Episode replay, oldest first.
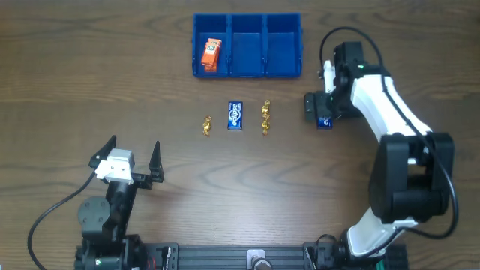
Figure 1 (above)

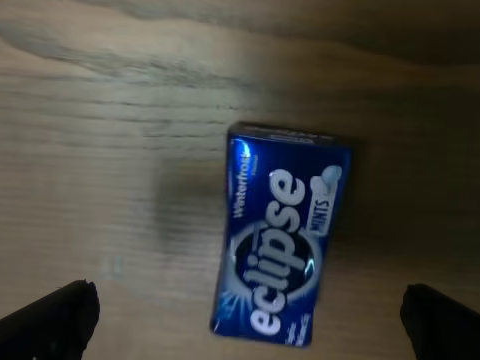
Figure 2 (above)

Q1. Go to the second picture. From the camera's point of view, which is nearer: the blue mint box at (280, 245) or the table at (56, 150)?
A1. The blue mint box is closer.

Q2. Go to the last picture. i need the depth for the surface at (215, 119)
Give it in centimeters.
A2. Somewhere near 11.9 centimetres.

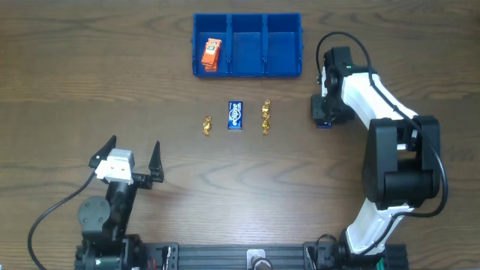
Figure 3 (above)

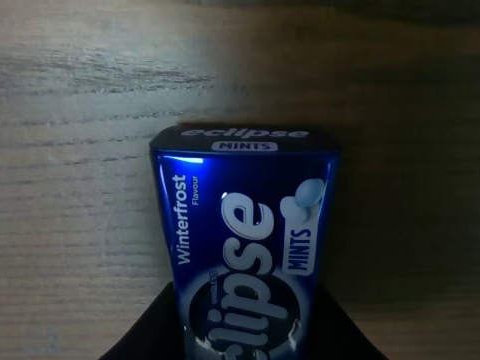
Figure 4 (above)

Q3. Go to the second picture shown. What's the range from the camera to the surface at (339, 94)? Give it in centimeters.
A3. The camera is 11.3 centimetres from the surface at (339, 94).

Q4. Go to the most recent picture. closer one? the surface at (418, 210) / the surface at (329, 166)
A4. The closer one is the surface at (329, 166).

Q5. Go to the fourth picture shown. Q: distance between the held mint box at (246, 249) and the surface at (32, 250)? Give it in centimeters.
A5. 7.1 centimetres or so.

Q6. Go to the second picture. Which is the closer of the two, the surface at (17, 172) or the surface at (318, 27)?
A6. That's the surface at (318, 27).

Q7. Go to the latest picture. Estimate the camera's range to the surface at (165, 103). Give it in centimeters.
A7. It's roughly 8.4 centimetres from the lens.

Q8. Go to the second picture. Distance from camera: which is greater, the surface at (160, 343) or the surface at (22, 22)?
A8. The surface at (160, 343) is the more distant one.

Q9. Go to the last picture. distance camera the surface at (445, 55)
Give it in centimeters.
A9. Depth: 7.8 centimetres.

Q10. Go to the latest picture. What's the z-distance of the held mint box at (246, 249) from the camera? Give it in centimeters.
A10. Somewhere near 6.8 centimetres.

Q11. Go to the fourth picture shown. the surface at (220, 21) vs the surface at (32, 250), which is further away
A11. The surface at (32, 250) is the more distant one.

